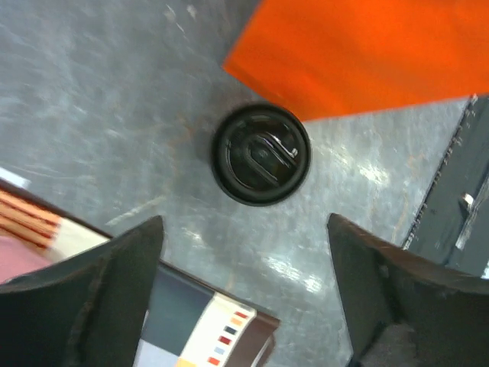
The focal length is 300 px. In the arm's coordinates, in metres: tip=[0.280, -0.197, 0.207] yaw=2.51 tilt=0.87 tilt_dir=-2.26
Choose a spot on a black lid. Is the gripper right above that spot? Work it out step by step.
Black lid: at (260, 144)
Where the gripper would land: (238, 205)
Offset right in the image ≈ 0.018 m
Offset up in the image ≈ 0.049 m
Image right, in the arm's axes = (cos(yaw), sin(yaw)) = (cos(2.51), sin(2.51)) = (-0.807, 0.590)
Image up, in the arm's axes = (-sin(yaw), cos(yaw)) = (-0.590, -0.807)
Move = offset right × image right + offset up × image up = 0.018 × (-0.807, 0.590) + 0.049 × (-0.590, -0.807) = (-0.043, -0.029) m
Target = tip + move = (0.280, -0.197) + (-0.043, -0.029) = (0.237, -0.226) m
Distance to move = √((-0.043)² + (-0.029)²) = 0.052 m
Lined up (within 0.02 m)? 0.052 ≥ 0.02, so no
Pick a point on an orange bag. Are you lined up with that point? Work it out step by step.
Orange bag: at (322, 57)
Where the gripper would land: (238, 205)
Offset right in the image ≈ 0.052 m
Offset up in the image ≈ 0.100 m
Image right, in the arm's axes = (cos(yaw), sin(yaw)) = (cos(2.51), sin(2.51)) = (-0.807, 0.590)
Image up, in the arm's axes = (-sin(yaw), cos(yaw)) = (-0.590, -0.807)
Move = offset right × image right + offset up × image up = 0.052 × (-0.807, 0.590) + 0.100 × (-0.590, -0.807) = (-0.101, -0.050) m
Target = tip + move = (0.280, -0.197) + (-0.101, -0.050) = (0.179, -0.247) m
Distance to move = √((-0.101)² + (-0.050)²) = 0.113 m
Lined up (within 0.02 m)? 0.113 ≥ 0.02, so no
